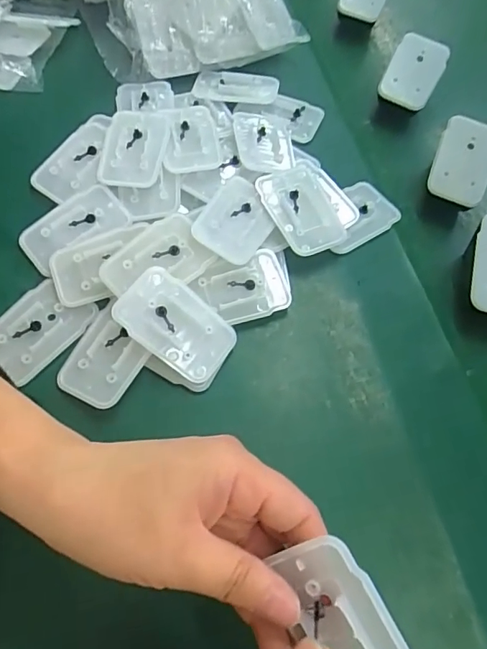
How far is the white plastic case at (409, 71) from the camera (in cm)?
40.2
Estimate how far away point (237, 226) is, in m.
0.319
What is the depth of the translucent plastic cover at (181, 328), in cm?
29.3
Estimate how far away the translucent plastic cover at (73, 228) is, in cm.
32.4
